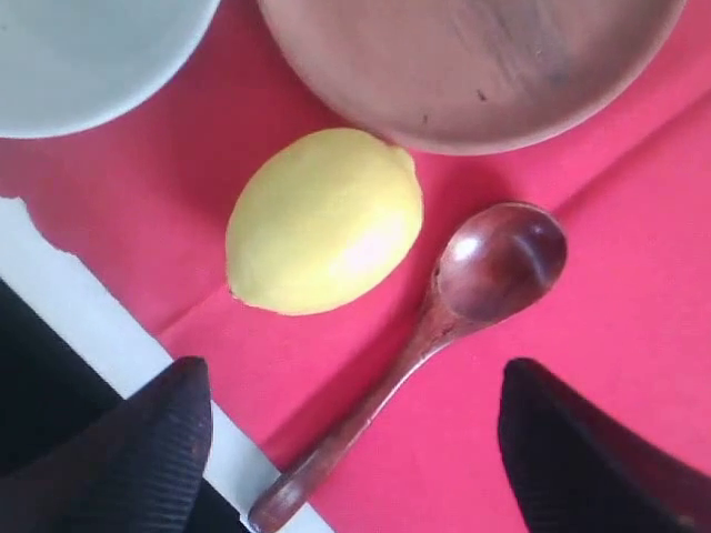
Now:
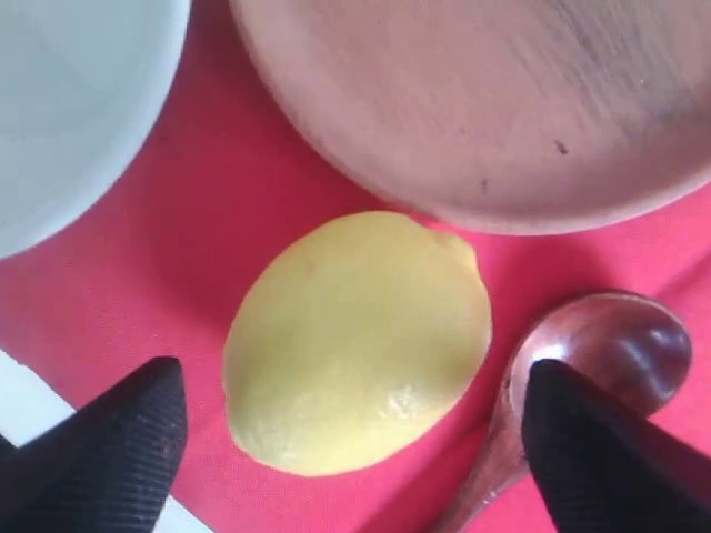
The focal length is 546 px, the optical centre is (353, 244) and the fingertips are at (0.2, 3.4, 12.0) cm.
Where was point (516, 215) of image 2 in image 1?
[446, 141]
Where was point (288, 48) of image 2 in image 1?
[289, 6]
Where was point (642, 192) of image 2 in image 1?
[535, 127]
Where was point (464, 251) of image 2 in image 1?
[407, 160]
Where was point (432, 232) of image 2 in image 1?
[384, 144]
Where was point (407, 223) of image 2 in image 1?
[367, 137]
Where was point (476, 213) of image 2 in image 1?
[417, 137]
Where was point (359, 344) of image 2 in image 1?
[326, 210]
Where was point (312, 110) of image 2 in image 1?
[304, 53]
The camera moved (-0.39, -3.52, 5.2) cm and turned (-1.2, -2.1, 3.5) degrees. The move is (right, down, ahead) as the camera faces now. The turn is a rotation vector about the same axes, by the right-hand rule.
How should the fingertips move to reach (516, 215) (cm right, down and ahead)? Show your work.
Same point in image 1: (446, 141)
Lens distortion: small
With the camera's turn undone = (446, 141) rotated by (1.2, 2.1, -3.5) degrees = (460, 122)
Shift in y = 122 - 215 = -93 px
Pixels from centre = 122 - 244 = -122 px
Depth = (focal length * move down - pixels from centre * move ahead) / shift = (546 * (-3.52) - (-122) * 5.2) / (-93) = (-1921.92 - (-634.4)) / (-93) = -1287.52 / (-93) = 13.8 cm
Right of the camera = (x - centre x) * depth / focal length = (516 - 353) * 13.8 / 546 = 4.1 cm
Down from the camera = (y - centre y) * depth / focal length = (215 - 244) * 13.8 / 546 = -0.7 cm
Offset = (right, down, depth) - fingertips = (4.1, -0.7, 13.8) - (0.2, 3.4, 12.0) = (3.9, -4.1, 1.8) cm
Would the fingertips close on that exact spot? no
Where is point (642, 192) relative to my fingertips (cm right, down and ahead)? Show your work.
Same point in image 1: (535, 127)
Lens distortion: small
With the camera's turn undone = (535, 127) rotated by (1.2, 2.1, -3.5) degrees = (550, 102)
Shift in x = 550 - 642 = -92 px
Pixels from centre = 550 - 353 = 197 px
Depth = (focal length * move right - pixels from centre * move ahead) / shift = (546 * (-0.39) - 197 * 5.2) / (-92) = (-212.94 - 1024.4) / (-92) = -1237.34 / (-92) = 13.4 cm
Right of the camera = (x - centre x) * depth / focal length = (642 - 353) * 13.4 / 546 = 7.1 cm
Down from the camera = (y - centre y) * depth / focal length = (192 - 244) * 13.4 / 546 = -1.3 cm
Offset = (right, down, depth) - fingertips = (7.1, -1.3, 13.4) - (0.2, 3.4, 12.0) = (6.9, -4.7, 1.4) cm
Would the fingertips close on that exact spot? no
